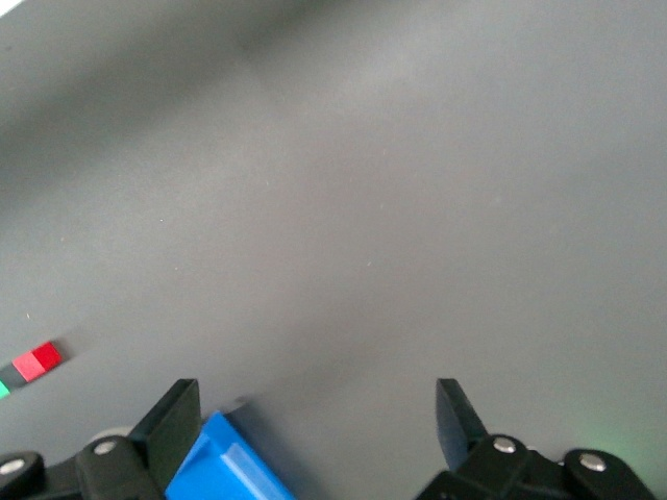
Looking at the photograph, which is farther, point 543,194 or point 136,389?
point 136,389

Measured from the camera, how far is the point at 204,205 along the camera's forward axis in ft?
1.79

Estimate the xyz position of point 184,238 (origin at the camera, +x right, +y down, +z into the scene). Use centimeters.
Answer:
(-20.9, -1.9, 55.6)

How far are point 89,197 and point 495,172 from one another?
54.6 centimetres

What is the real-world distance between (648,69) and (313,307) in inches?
20.58

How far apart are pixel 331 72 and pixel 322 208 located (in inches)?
6.77

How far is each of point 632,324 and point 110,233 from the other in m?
0.75

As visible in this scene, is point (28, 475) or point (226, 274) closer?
point (28, 475)

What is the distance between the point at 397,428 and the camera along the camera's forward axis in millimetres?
623

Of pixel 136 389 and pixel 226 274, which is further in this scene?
pixel 136 389

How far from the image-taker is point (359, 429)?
62.4 centimetres

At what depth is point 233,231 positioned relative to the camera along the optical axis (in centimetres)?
55.3

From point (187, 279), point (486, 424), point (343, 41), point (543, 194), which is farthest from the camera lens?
point (486, 424)

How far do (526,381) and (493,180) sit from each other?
0.31m

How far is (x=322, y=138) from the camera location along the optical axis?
0.52 meters

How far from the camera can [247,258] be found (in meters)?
0.56

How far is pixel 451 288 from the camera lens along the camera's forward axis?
566 millimetres

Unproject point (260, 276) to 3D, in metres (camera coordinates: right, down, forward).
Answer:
(-0.107, 0.035, 0.568)

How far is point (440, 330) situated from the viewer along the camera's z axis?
58.2 cm

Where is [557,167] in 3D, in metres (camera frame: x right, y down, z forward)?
(0.287, -0.110, 0.521)

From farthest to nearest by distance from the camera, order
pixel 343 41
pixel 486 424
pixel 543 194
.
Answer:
pixel 486 424
pixel 543 194
pixel 343 41

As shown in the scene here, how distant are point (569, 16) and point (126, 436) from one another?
601 millimetres

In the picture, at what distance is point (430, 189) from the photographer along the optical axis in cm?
53.4
